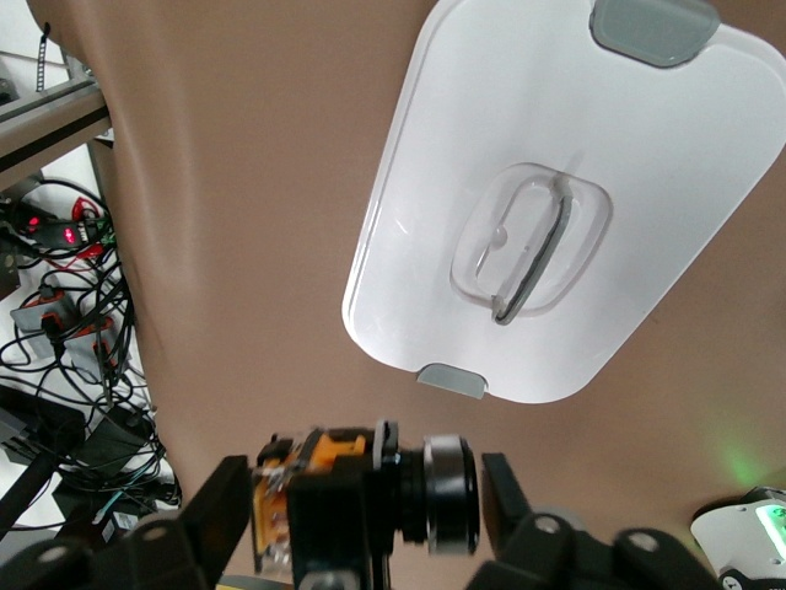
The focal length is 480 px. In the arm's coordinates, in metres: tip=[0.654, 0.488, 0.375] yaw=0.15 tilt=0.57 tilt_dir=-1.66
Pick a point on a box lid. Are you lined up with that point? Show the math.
Box lid: at (430, 221)
Where the gripper would land: (422, 190)
Gap right in the picture ≈ 0.005 m
Gap up in the picture ≈ -0.024 m
Picture right, in the arm's axes = (cos(yaw), sin(yaw)) = (cos(0.15), sin(0.15)) = (0.989, 0.149)
Picture up, in the arm's axes = (-sin(yaw), cos(yaw)) = (-0.149, 0.989)
Move = gap right × picture right + gap up × picture up = 0.005 × (0.989, 0.149) + (-0.024) × (-0.149, 0.989) = (0.009, -0.023) m
Goal = tip + move = (0.654, 0.488) + (0.009, -0.023) = (0.663, 0.465) m
Distance to move = √(0.009² + (-0.023)²) = 0.025 m
Lined up (within 0.02 m)? 0.025 ≥ 0.02, so no
